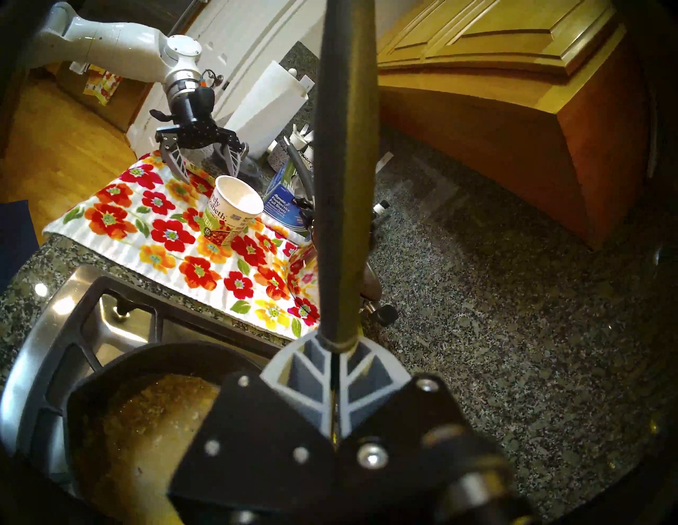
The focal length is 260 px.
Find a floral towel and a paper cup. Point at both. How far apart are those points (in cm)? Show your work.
Floral towel: at (142, 221), depth: about 34.8 cm
Paper cup: at (234, 214), depth: about 40.3 cm
Difference across the image: about 12.3 cm
Depth difference = 40.3 - 34.8 = 5.5 cm
Distance = sqrt(difference across the image^2 + depth difference^2) = sqrt(12.3^2 + 5.5^2) = 13.5 cm
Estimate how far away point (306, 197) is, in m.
0.670
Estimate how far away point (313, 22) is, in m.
1.120
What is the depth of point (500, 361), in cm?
39.8
